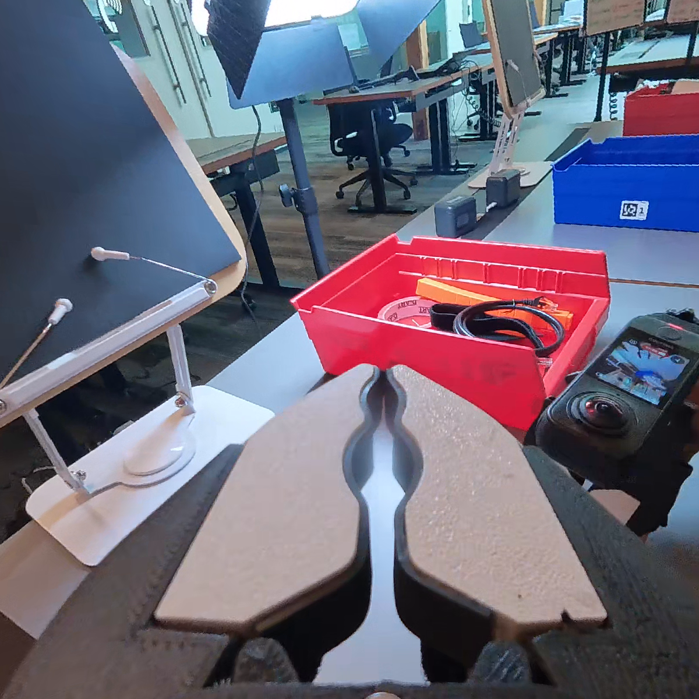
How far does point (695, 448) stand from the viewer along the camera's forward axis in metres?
0.27

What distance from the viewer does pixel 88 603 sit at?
0.07 m

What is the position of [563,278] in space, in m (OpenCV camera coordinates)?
(0.252, -0.078, 0.540)

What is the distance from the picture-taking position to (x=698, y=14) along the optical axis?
1.95 m

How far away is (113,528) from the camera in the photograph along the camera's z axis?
43.2 cm

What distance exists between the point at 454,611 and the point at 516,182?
106.9 centimetres

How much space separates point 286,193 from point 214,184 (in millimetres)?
1398

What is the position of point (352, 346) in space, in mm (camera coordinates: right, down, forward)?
(7, 2, 523)

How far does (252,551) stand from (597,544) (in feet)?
0.18

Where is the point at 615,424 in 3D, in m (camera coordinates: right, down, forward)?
(0.115, 0.033, 0.190)

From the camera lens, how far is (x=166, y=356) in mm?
2266

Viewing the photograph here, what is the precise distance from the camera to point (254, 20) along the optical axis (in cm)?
47.2

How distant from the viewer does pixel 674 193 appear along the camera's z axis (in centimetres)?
73.0

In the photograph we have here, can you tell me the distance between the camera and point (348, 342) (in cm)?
52.3

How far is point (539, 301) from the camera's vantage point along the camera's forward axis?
54.5cm
